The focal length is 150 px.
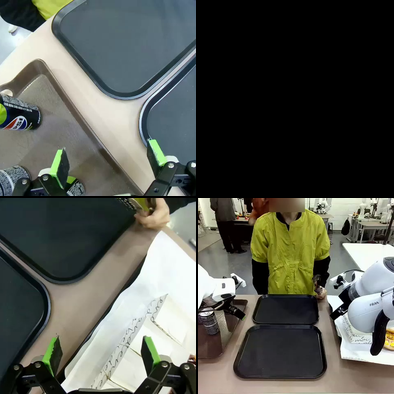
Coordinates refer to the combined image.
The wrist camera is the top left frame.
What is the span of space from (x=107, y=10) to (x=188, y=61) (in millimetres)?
192

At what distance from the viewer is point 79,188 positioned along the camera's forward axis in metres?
0.220

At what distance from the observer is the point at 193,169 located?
77 millimetres

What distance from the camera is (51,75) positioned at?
0.253 m

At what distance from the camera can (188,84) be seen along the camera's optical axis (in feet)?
0.743

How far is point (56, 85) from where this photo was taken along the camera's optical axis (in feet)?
0.874

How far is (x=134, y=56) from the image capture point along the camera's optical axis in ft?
0.820

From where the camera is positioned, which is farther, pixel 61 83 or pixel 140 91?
pixel 61 83

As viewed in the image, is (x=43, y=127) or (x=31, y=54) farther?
(x=31, y=54)

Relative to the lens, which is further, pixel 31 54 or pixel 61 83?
pixel 31 54

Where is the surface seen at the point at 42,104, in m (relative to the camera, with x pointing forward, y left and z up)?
(0.268, 0.105, -0.011)

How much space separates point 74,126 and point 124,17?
23.4 centimetres

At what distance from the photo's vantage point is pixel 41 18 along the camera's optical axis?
0.420m

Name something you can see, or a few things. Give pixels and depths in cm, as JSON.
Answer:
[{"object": "brown tray", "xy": [57, 122], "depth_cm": 25.7}, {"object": "Pepsi can", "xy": [7, 115], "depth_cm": 16.9}]

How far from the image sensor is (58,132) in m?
0.253

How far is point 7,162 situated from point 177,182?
1.069ft

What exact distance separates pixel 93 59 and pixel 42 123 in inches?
5.90

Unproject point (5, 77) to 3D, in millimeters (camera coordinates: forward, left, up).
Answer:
(301, 219, 48)
